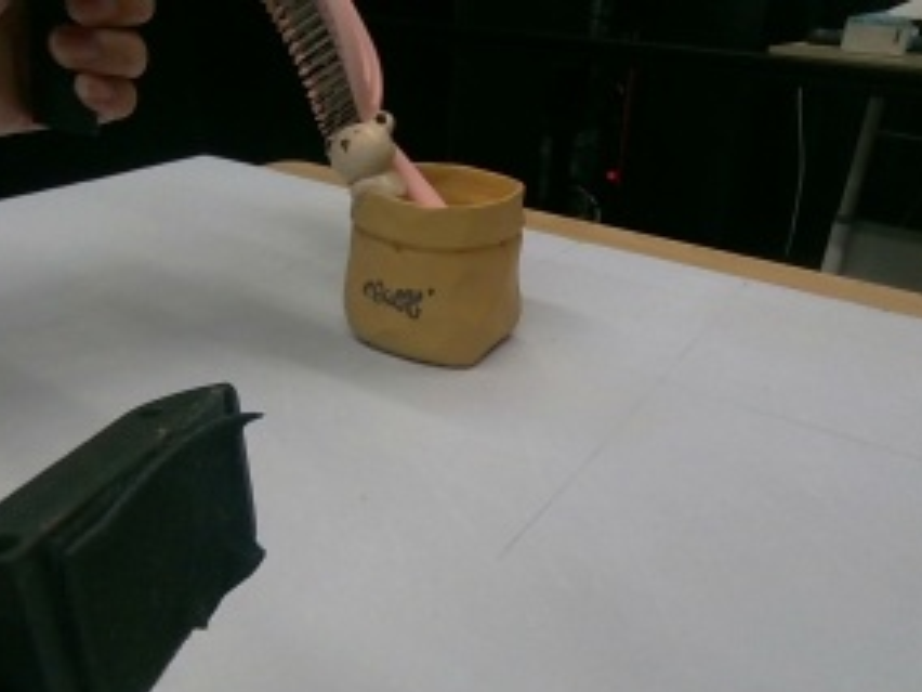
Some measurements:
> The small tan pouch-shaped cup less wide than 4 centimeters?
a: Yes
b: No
b
